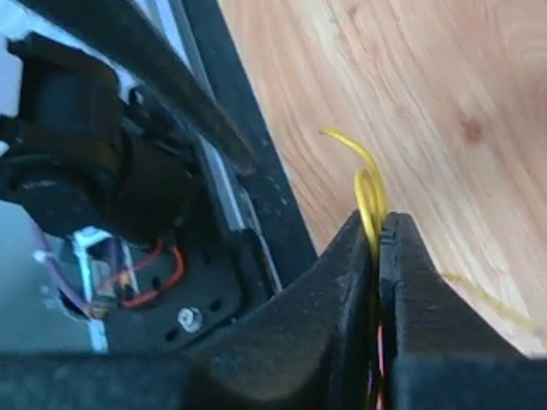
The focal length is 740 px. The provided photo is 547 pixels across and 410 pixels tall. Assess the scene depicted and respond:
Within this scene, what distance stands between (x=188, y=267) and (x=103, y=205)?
0.235 ft

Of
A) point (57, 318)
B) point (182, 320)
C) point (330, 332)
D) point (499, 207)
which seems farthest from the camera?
point (57, 318)

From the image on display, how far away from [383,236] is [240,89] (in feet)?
1.352

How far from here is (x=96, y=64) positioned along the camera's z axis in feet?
1.392

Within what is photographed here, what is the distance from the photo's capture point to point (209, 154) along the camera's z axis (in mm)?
511

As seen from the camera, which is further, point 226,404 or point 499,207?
point 499,207

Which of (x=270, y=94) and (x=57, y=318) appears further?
(x=57, y=318)

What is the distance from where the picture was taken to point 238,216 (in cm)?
48.3

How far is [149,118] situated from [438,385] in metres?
0.504

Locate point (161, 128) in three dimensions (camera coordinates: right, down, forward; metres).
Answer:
(-0.073, -0.053, 0.521)

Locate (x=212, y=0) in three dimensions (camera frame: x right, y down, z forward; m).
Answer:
(-0.045, -0.159, 0.575)

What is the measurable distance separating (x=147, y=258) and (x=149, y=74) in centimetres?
35.8

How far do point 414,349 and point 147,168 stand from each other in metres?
0.390

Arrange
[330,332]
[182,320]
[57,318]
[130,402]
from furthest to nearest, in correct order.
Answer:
[57,318] > [182,320] > [330,332] > [130,402]

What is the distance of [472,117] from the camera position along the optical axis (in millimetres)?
403

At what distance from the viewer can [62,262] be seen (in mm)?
559

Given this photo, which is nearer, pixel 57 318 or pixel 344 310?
pixel 344 310

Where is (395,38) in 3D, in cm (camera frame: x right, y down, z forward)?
(7.7, -10.5, 45.2)

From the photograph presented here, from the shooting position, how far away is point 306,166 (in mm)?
462

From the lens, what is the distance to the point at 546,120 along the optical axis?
1.234 ft

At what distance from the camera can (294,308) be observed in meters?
0.095

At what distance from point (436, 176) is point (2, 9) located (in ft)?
1.619

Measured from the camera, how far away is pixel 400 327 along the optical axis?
0.284 ft
